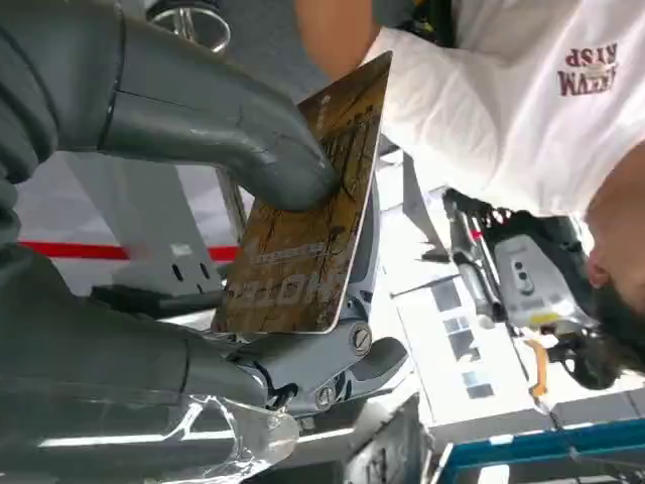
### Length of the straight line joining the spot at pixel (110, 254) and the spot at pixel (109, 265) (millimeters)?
About 27 mm, straight-line.

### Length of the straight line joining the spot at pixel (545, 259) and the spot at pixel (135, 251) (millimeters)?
About 1402 mm, straight-line.

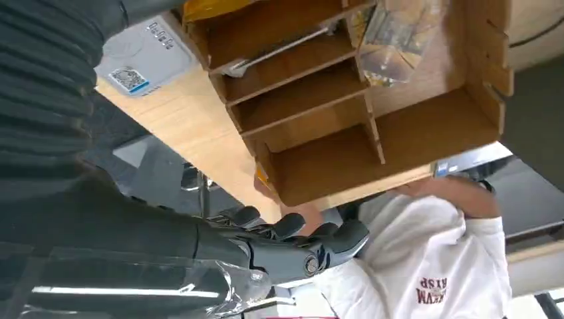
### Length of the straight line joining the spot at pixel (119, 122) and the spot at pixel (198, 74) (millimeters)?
About 1279 mm, straight-line.

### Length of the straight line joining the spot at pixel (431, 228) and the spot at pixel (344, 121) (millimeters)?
About 608 mm, straight-line.

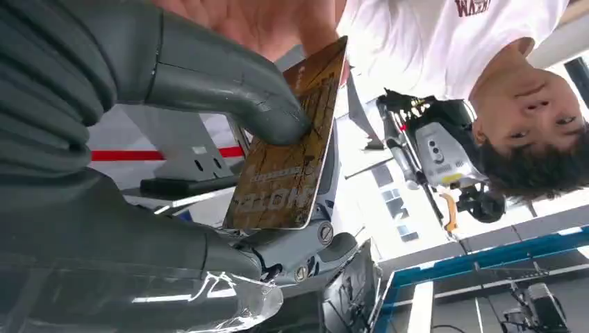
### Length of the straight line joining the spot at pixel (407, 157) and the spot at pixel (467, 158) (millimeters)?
About 323 mm, straight-line.

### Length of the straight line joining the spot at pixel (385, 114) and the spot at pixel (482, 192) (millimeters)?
About 742 mm, straight-line.

